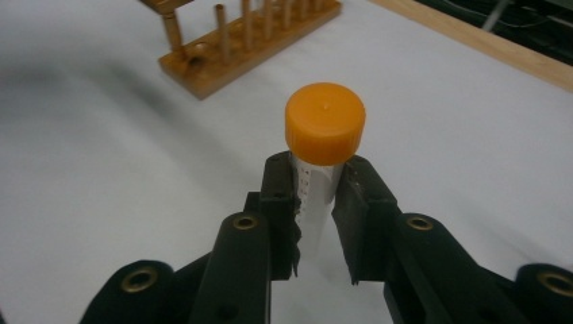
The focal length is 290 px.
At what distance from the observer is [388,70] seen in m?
0.333

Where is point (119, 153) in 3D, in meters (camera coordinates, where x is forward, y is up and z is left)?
(0.250, 0.007, 0.142)

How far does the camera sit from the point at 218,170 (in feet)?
0.806

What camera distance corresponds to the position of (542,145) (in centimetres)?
28.1

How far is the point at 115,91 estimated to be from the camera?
29.3 cm

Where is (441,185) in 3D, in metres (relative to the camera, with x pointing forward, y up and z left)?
(0.248, -0.020, -0.132)

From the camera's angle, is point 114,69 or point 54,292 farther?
point 114,69

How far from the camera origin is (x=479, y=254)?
0.215 m

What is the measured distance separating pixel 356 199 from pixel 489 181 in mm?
237

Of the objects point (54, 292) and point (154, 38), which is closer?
point (54, 292)

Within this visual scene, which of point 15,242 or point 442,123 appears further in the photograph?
point 442,123

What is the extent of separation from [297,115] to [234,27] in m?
0.318

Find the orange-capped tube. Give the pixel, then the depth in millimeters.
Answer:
(323, 145), 61 millimeters

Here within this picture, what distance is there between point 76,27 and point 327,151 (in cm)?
41.9

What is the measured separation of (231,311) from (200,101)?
267 mm

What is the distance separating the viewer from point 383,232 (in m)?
0.075

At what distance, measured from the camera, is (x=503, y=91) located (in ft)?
1.062

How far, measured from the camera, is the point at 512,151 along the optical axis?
0.274 meters
